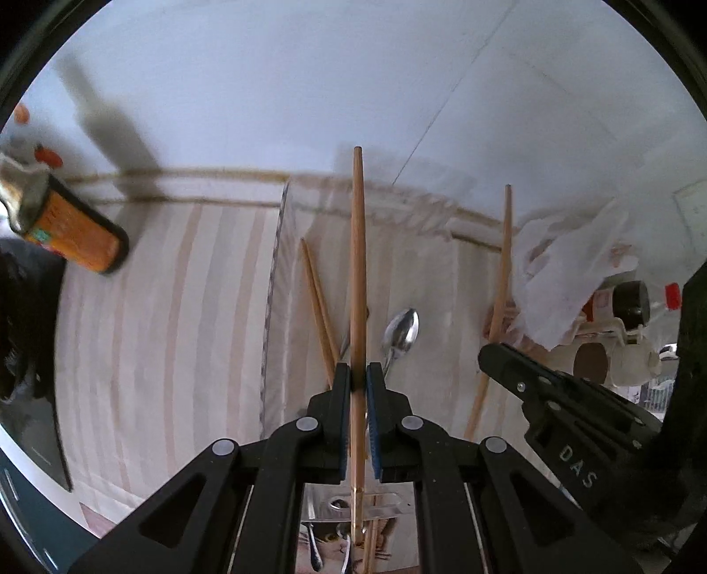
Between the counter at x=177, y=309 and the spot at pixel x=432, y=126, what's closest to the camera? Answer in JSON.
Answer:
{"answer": "spot at pixel x=432, y=126"}
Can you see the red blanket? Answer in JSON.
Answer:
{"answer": false}
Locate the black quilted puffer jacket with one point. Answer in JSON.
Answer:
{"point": null}
